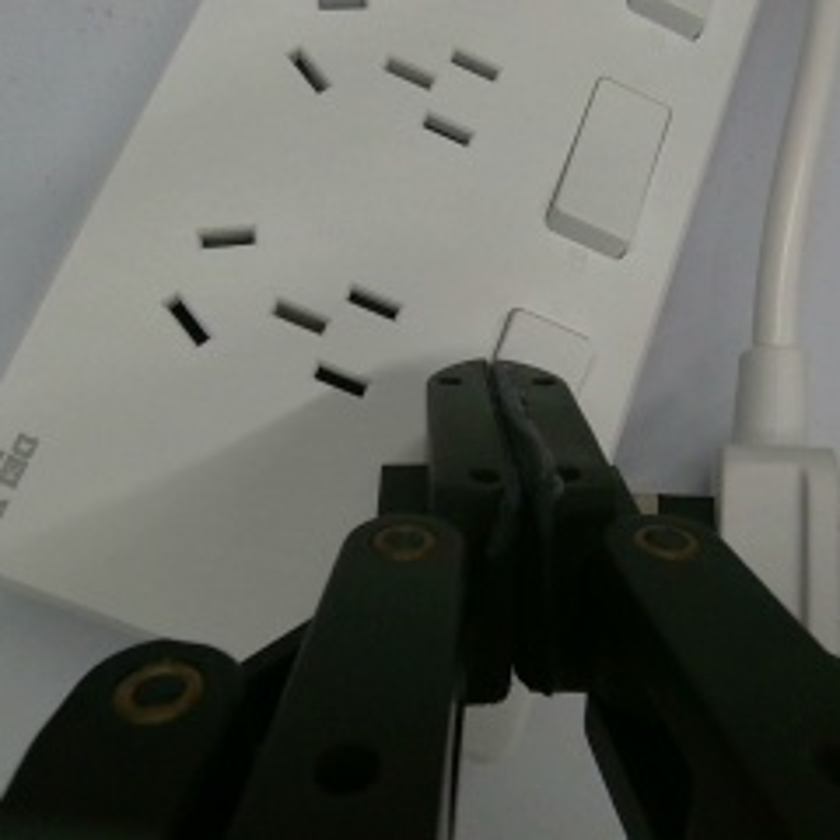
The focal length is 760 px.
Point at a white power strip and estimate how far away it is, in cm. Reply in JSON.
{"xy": [397, 197], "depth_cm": 11.5}
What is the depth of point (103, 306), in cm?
10.6
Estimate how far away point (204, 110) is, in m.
0.113
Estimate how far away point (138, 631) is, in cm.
10.3
